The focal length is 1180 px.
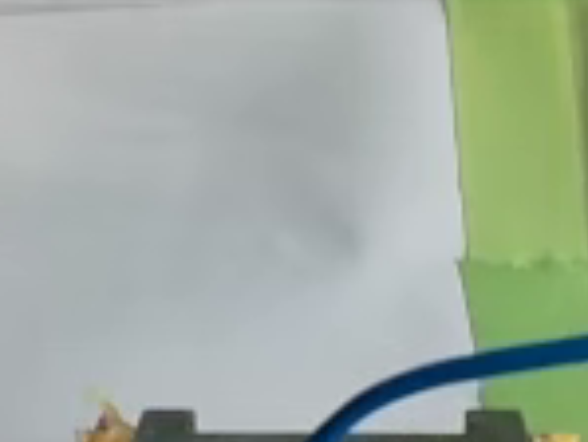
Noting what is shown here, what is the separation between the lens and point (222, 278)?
0.312 m

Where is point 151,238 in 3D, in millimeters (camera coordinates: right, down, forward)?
(-37, 5, 314)

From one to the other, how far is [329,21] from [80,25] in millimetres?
64

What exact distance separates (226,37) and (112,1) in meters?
0.028

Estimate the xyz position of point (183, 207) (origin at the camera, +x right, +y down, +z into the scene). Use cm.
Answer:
(-2.8, -0.3, 30.1)

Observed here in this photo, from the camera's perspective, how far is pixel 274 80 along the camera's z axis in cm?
26.4

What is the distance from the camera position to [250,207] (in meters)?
0.292

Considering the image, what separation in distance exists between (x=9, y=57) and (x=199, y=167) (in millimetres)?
53

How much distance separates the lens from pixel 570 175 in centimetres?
25.3

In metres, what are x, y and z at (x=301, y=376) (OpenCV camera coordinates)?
(0.002, 0.043, 0.326)

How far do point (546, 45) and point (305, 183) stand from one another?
70mm

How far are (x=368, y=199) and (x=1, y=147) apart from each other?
0.342 feet

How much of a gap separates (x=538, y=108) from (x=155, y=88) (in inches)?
3.55

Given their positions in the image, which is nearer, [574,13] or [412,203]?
[574,13]

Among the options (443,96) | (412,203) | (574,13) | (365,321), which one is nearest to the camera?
(574,13)

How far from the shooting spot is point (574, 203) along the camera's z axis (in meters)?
0.257

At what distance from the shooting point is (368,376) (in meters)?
0.316

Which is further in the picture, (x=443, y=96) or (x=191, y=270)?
(x=191, y=270)

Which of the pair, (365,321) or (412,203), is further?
(365,321)

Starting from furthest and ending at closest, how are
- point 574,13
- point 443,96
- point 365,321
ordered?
point 365,321
point 443,96
point 574,13

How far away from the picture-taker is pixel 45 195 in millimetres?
321

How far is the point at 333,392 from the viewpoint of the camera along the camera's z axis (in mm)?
325

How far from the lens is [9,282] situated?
0.351 meters
